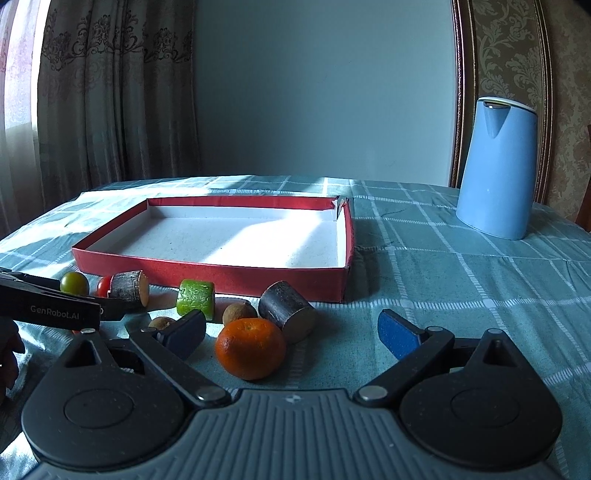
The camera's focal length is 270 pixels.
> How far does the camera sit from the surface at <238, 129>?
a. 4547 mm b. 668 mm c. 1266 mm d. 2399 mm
c
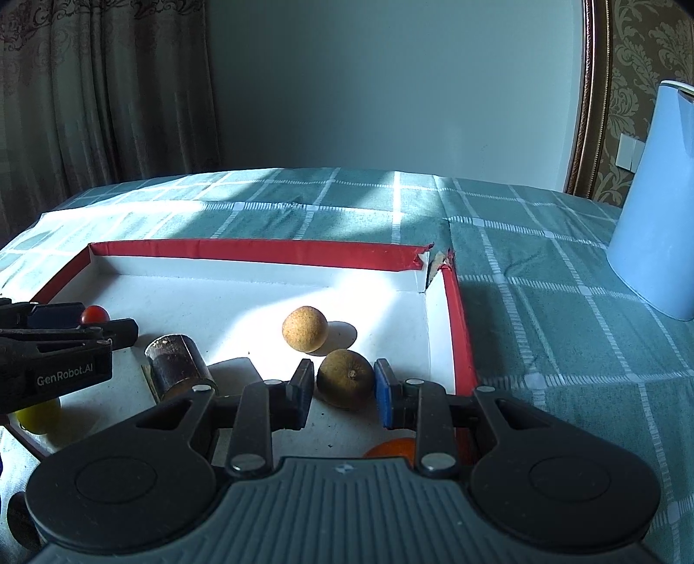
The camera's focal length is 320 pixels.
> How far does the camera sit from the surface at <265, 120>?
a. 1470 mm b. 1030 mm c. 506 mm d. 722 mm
b
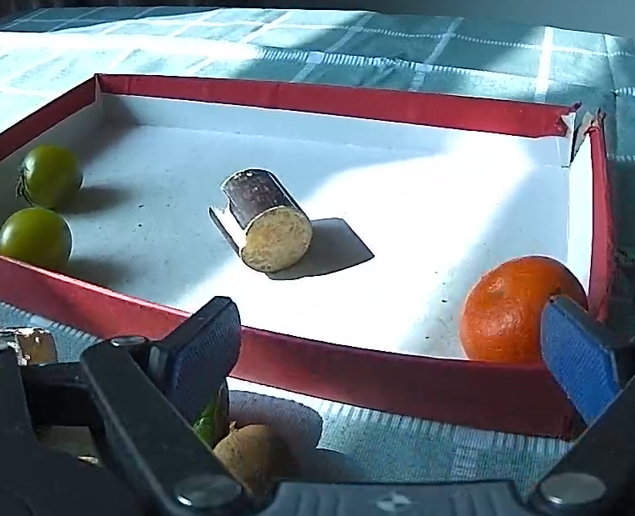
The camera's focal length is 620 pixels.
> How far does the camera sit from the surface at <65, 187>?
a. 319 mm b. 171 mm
a
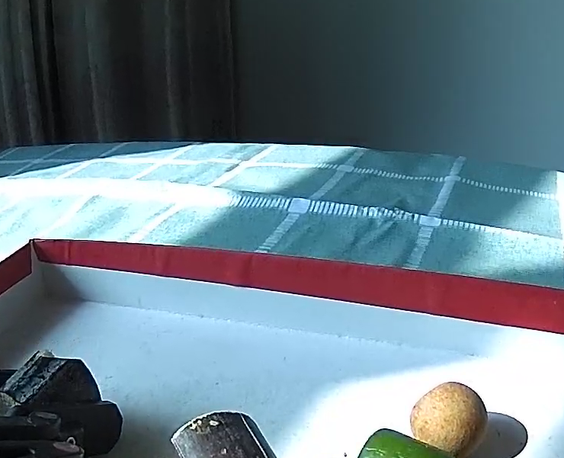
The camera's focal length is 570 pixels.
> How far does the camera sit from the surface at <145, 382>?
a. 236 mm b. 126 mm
a
